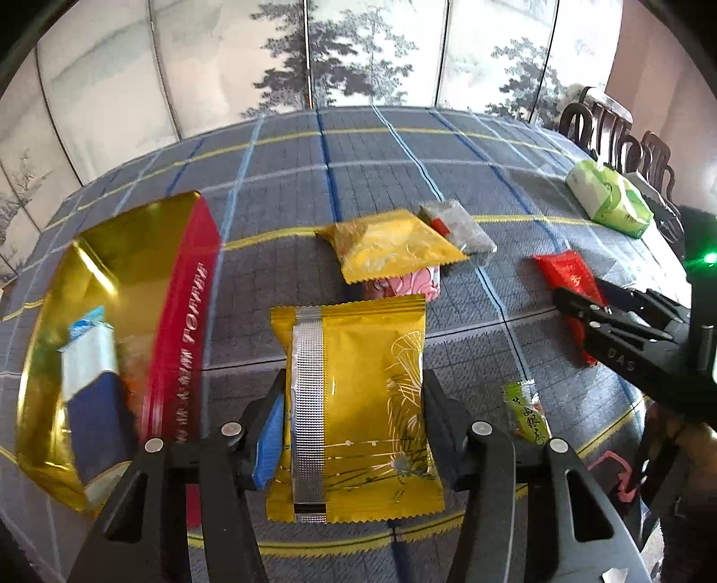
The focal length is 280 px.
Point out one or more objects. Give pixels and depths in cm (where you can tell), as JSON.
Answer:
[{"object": "blue-and-white packet", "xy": [90, 358]}, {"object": "small green sachet", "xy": [524, 412], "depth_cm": 13.0}, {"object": "gold snack packet", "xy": [358, 403], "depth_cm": 10.1}, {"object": "open red toffee tin", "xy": [134, 314], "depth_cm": 17.7}]

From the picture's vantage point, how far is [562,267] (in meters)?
0.19

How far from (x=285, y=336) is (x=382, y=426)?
5.5 centimetres

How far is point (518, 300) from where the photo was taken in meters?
0.19

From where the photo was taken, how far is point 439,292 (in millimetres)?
188

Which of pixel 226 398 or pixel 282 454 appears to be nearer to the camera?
pixel 282 454

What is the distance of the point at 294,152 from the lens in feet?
1.00

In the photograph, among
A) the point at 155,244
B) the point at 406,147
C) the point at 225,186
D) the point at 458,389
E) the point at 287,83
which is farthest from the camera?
the point at 287,83

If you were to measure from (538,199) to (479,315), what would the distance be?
213 millimetres

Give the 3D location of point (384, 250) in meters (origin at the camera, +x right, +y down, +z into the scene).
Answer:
(0.015, -0.031, 0.152)

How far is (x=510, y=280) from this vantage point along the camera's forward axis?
0.20m

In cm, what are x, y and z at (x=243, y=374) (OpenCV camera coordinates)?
(-6.9, 4.2, 15.4)

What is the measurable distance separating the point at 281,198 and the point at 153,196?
0.667 ft

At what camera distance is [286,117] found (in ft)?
1.27

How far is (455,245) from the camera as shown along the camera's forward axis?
0.577 ft

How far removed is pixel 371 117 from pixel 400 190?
23.4cm

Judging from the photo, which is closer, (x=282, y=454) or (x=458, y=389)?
(x=282, y=454)

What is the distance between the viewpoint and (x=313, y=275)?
0.19 metres
